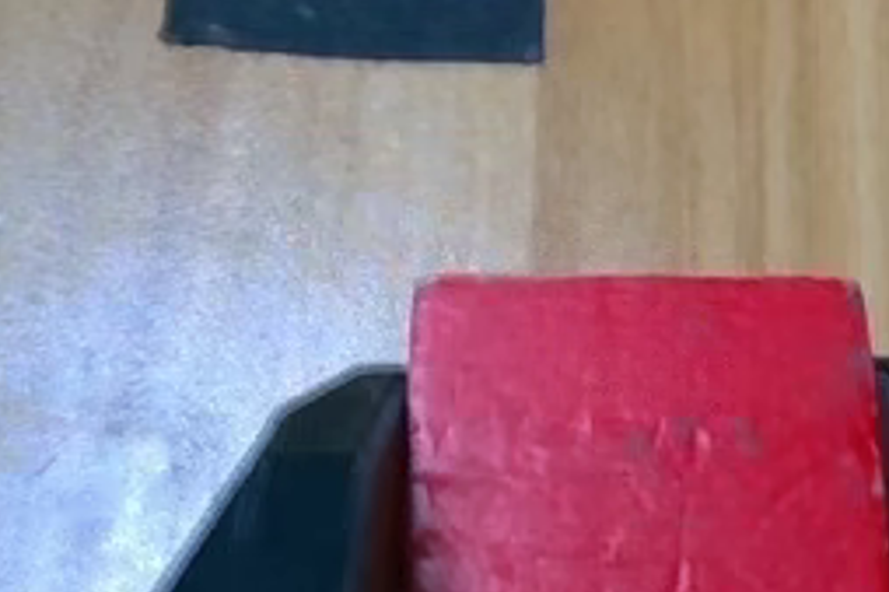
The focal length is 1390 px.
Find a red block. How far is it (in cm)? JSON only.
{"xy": [645, 457], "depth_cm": 11.9}
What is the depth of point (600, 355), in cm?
12.3
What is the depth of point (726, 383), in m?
0.122
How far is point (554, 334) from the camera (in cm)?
12.4
